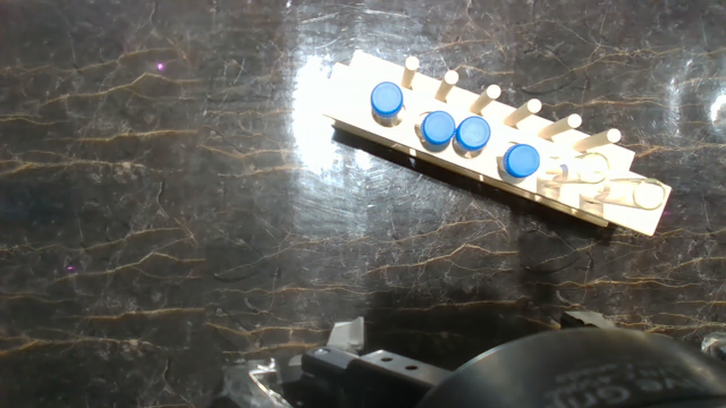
To pick up the blue cap at [520, 159], how wide is it across? A rough figure will do. Tell me briefly.
I'd put it at 2 cm.
If I'm looking through this camera, how far away is the blue cap at [520, 159]? A rough figure will do. Tell me briefly.
It's roughly 31 cm from the lens.
